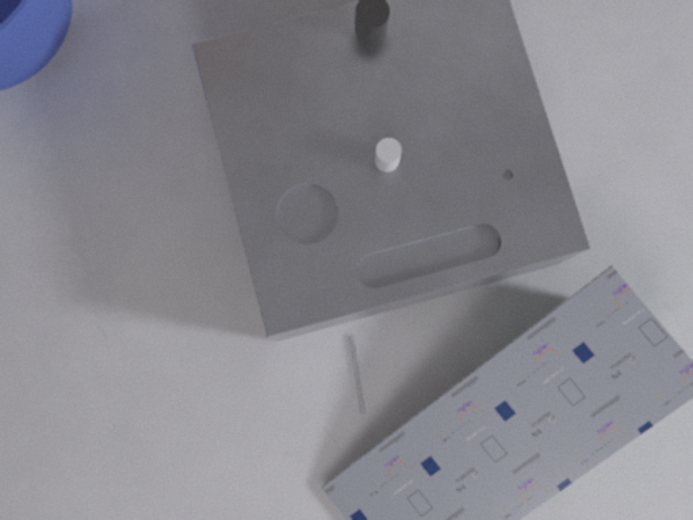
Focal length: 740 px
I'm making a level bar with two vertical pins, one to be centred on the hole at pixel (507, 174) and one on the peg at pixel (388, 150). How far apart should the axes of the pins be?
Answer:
8 cm
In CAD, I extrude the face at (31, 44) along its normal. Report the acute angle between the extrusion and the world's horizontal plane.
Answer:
13°
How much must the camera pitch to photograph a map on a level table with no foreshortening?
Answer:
8°
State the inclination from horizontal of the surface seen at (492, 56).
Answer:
0°
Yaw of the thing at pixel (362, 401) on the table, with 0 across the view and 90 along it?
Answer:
81°
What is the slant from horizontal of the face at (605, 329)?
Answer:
16°
